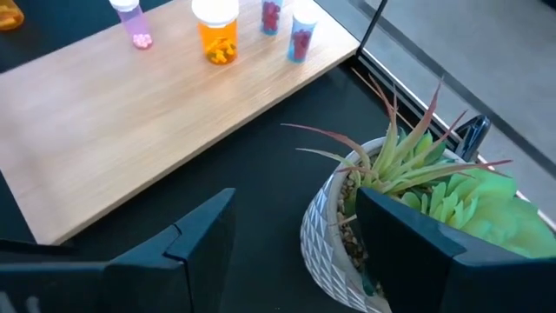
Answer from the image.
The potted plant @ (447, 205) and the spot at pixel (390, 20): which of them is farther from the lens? spot at pixel (390, 20)
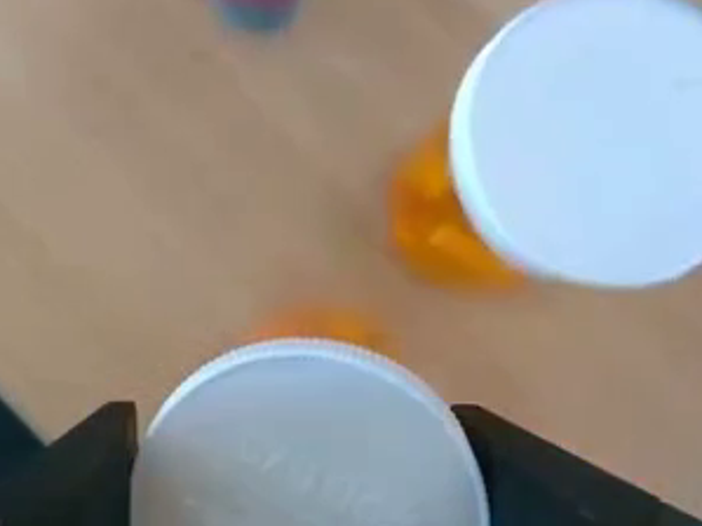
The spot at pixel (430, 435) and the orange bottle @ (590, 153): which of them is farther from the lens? orange bottle @ (590, 153)
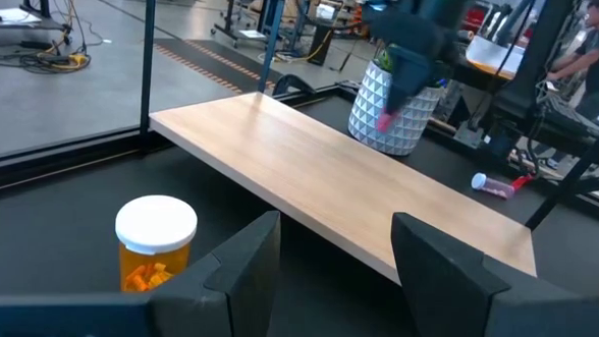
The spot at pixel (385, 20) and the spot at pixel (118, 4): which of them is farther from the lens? spot at pixel (118, 4)
